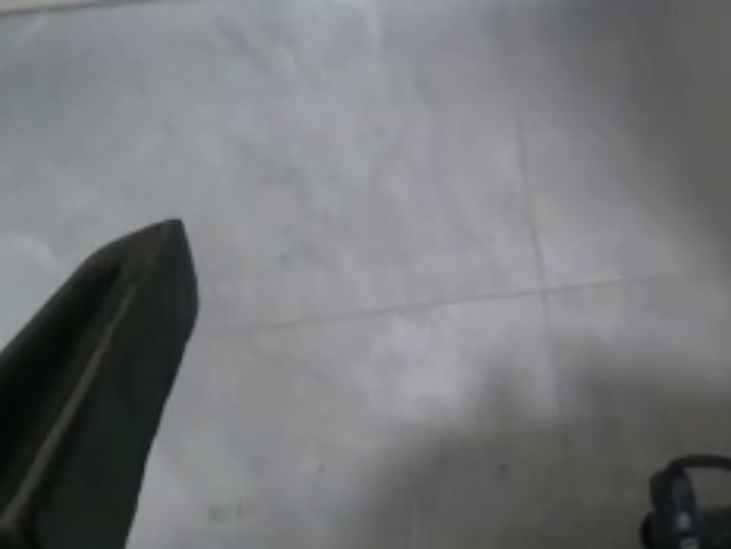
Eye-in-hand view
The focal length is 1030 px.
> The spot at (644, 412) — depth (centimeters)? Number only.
77.1
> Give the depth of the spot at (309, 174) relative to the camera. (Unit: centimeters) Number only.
80.0
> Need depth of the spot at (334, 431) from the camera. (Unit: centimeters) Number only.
77.2
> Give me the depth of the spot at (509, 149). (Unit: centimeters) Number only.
80.2
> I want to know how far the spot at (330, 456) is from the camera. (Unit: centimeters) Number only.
77.0
